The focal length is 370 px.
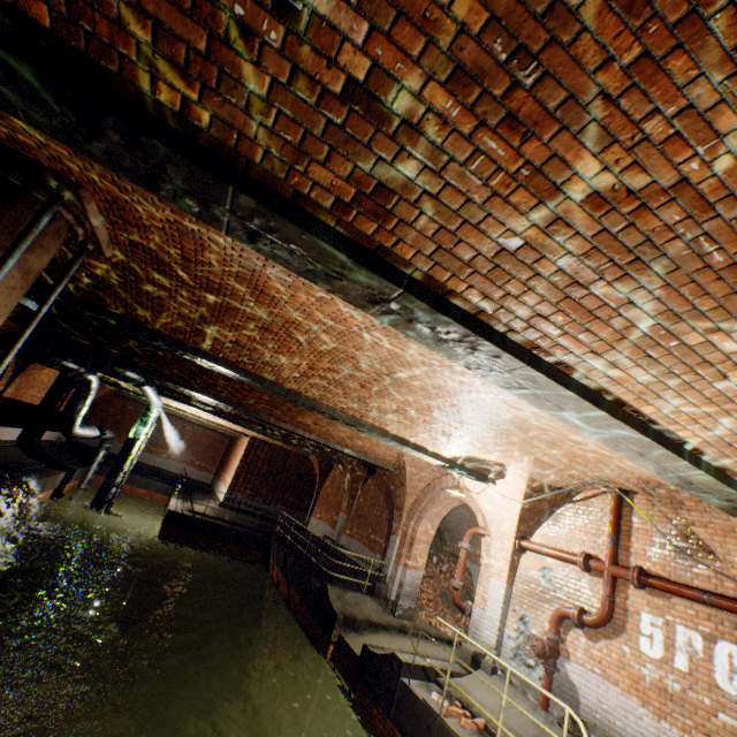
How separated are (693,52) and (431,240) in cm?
134

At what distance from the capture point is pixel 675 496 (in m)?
5.66

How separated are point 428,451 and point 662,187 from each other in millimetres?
7107

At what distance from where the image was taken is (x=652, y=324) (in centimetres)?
259

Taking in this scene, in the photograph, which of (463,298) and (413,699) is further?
(413,699)

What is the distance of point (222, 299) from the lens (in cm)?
510

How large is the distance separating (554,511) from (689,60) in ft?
29.8

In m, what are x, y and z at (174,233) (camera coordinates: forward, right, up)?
(3.74, -1.97, 1.37)

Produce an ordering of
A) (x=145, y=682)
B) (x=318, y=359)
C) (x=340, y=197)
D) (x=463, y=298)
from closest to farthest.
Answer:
(x=340, y=197)
(x=463, y=298)
(x=318, y=359)
(x=145, y=682)

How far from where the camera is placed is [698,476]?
13.5 feet

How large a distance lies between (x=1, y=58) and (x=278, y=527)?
19342mm

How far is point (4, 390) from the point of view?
509 inches

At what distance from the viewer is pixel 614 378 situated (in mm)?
3172

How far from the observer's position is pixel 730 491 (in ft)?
13.8

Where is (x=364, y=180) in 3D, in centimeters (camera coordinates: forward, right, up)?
(215, -2, 110)

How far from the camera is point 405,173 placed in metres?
2.06

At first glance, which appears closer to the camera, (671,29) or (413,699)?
(671,29)

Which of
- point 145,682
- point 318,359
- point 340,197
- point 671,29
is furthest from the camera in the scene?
point 145,682

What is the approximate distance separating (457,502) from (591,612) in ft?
17.9

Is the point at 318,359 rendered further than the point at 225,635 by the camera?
No

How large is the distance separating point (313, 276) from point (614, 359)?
250 centimetres

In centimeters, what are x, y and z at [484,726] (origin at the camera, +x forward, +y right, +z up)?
(648, 203, -628)

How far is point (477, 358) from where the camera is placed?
3215 mm
